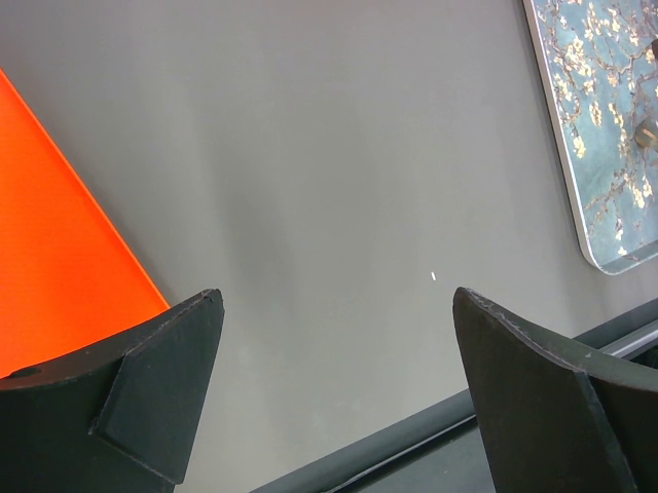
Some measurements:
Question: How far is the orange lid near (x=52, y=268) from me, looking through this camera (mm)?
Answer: 258 mm.

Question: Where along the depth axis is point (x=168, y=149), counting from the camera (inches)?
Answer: 11.5 in.

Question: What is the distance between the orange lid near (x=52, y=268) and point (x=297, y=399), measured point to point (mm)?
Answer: 200 mm.

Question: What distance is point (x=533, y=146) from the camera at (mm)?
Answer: 447 mm.

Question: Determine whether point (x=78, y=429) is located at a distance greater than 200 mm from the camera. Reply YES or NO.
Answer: NO.

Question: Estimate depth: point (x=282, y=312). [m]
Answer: 0.323 m.

